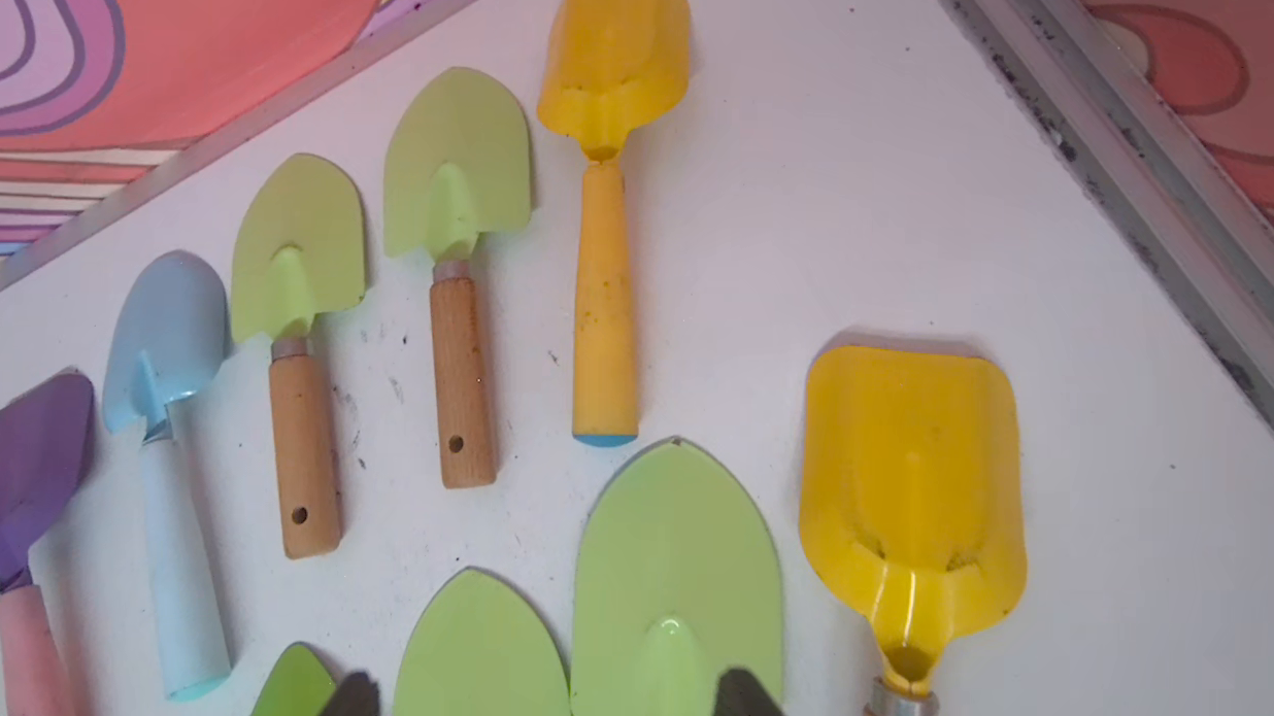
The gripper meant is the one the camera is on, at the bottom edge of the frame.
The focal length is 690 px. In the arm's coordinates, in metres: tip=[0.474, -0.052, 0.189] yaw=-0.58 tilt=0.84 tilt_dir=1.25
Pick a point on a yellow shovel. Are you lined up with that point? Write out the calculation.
Yellow shovel: pixel (910, 493)
Going straight down, the gripper lands at: (671, 632)
Gap right in the image: about 0.081 m
Gap up in the image: about 0.041 m
Image right, in the arm's axes = (cos(yaw), sin(yaw)) = (cos(-0.58), sin(-0.58)) = (0.836, -0.548)
Image up, in the arm's axes = (-sin(yaw), cos(yaw)) = (0.548, 0.836)
Move = gap right * image right + gap up * image up = 0.081 * (0.836, -0.548) + 0.041 * (0.548, 0.836) = (0.090, -0.010) m
Goal = tip + move = (0.474, -0.052) + (0.090, -0.010) = (0.564, -0.062) m
Length of the move = sqrt(0.090^2 + (-0.010)^2) = 0.091 m
Lined up (within 0.02 m)? 0.091 >= 0.02, so no
